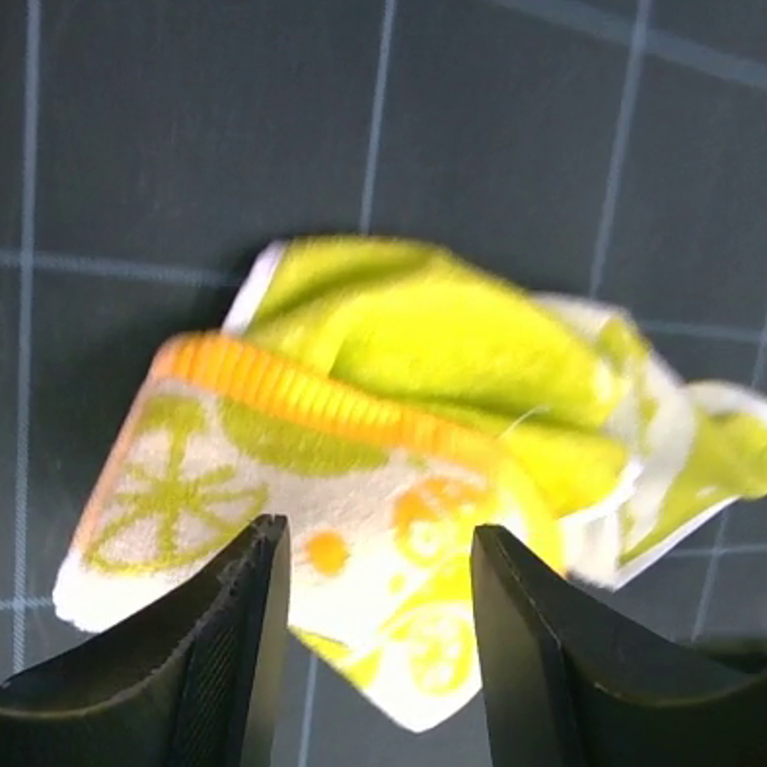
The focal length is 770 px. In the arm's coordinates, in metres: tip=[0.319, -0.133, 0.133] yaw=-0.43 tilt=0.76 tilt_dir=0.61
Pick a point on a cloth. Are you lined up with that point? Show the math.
Cloth: pixel (384, 396)
Where the gripper would land if lowered straight down: (264, 448)
Offset right in the image ≈ 0.049 m
Offset up in the image ≈ 0.007 m
Image right, in the arm's axes = (cos(yaw), sin(yaw)) = (cos(-0.43), sin(-0.43)) = (0.909, -0.417)
Image up, in the arm's axes = (-sin(yaw), cos(yaw)) = (0.417, 0.909)
Move = offset right · image right + offset up · image up = 0.049 · (0.909, -0.417) + 0.007 · (0.417, 0.909) = (0.047, -0.014) m
Goal = tip + move = (0.319, -0.133) + (0.047, -0.014) = (0.366, -0.147) m
Distance to move = √(0.047² + (-0.014)²) = 0.049 m
Lined up (within 0.02 m)? 0.049 ≥ 0.02, so no
